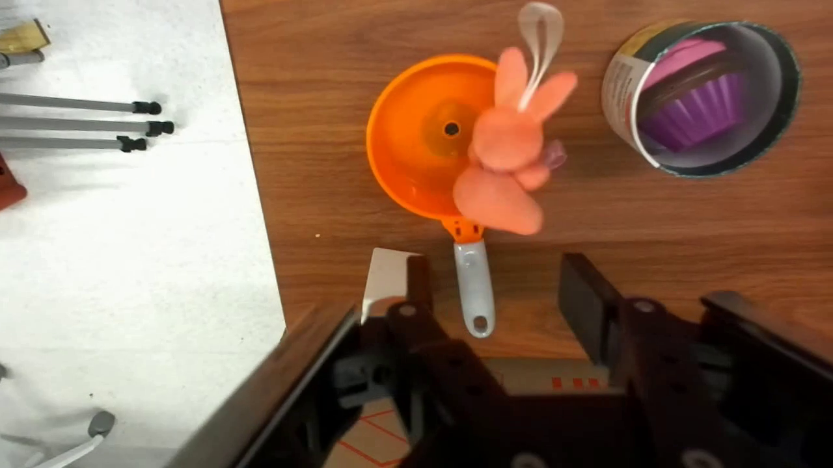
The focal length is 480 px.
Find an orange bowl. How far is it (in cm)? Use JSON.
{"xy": [407, 140], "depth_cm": 27.0}
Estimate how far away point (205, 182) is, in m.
1.119
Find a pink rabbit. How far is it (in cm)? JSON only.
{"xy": [507, 147], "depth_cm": 22.5}
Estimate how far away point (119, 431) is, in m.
1.511
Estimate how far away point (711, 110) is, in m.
0.206
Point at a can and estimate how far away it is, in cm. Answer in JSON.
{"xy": [626, 82], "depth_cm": 21.6}
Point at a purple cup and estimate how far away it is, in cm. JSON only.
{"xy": [699, 114], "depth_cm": 20.6}
